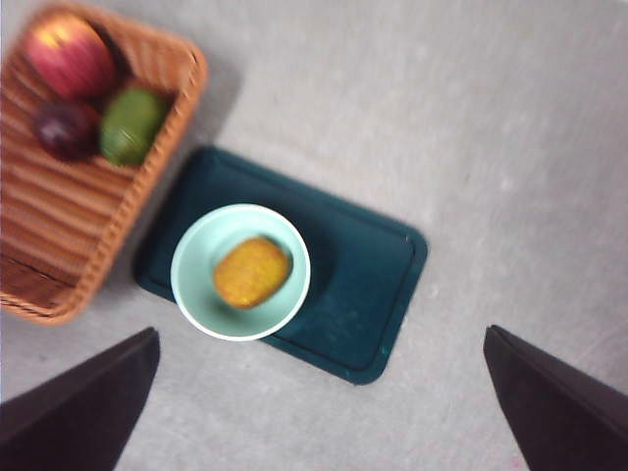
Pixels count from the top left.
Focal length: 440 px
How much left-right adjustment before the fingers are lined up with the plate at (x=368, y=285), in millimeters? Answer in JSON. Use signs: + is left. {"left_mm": -46}
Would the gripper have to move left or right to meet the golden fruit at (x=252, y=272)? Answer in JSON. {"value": "left"}
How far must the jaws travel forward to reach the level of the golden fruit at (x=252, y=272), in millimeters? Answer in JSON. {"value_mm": 256}
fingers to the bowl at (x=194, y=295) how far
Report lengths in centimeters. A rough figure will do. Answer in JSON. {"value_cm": 30}
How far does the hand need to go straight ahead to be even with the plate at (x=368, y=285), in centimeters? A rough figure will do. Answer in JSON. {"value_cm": 29}
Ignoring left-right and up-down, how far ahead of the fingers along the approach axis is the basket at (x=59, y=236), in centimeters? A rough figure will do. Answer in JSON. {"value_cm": 31}
